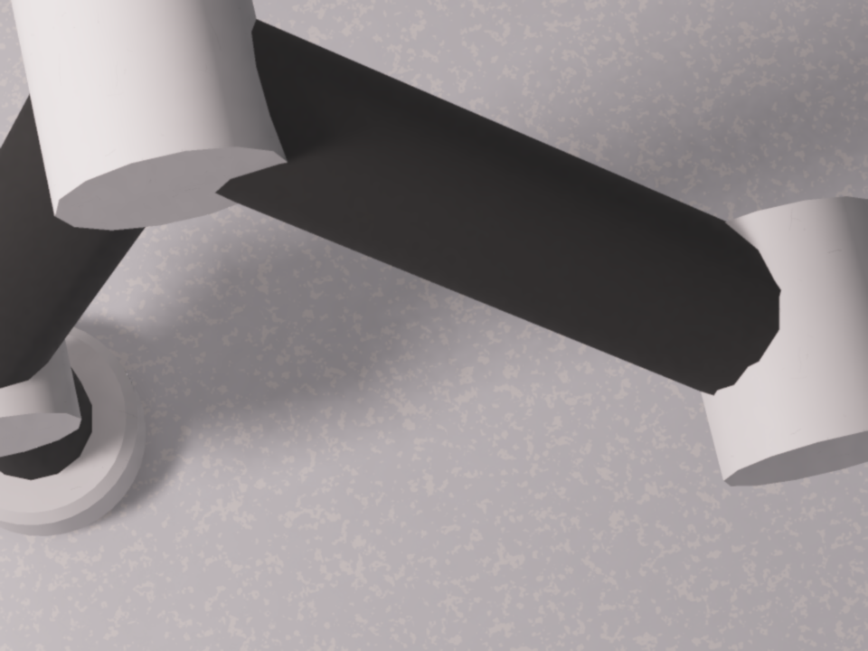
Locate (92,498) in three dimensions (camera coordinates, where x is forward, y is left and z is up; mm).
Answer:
(1068, 127, -65)

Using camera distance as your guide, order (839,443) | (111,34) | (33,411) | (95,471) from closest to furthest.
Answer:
(111,34), (839,443), (33,411), (95,471)

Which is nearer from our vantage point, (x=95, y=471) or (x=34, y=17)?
(x=34, y=17)

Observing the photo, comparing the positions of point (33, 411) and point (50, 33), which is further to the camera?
point (33, 411)

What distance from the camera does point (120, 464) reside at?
1.070 metres

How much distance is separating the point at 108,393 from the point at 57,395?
14.5cm

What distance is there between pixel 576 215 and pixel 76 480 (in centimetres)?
37.7

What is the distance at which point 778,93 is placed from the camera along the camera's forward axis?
1133 mm

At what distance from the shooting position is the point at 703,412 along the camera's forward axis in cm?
110.4

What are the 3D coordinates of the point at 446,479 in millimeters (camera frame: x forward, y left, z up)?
(1100, -5, -59)

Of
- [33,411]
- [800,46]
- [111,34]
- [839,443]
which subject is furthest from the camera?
[800,46]

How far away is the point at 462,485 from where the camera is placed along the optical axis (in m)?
1.100

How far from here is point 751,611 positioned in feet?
3.566

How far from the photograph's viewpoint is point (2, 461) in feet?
3.396

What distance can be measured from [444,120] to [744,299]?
0.312ft

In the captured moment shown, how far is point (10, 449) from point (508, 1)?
0.303m

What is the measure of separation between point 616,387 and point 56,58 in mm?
446

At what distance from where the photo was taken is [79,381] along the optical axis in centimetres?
105.9

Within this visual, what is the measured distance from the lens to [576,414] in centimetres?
110.5

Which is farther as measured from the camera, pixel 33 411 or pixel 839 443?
pixel 33 411

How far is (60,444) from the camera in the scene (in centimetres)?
103.4

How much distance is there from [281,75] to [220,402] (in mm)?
407

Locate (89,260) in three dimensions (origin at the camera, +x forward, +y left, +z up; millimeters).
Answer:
(797, 96, 18)
